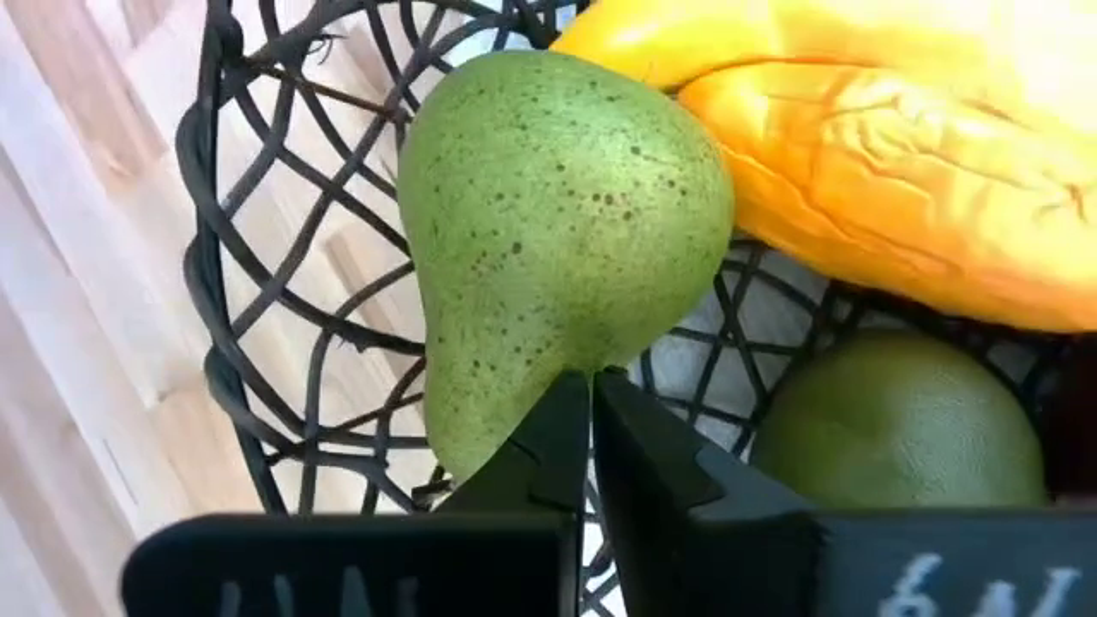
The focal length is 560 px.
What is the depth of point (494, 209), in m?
0.107
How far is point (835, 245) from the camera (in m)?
0.132
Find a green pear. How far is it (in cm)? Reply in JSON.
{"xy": [566, 185], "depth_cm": 10.5}
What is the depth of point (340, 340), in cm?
23.8
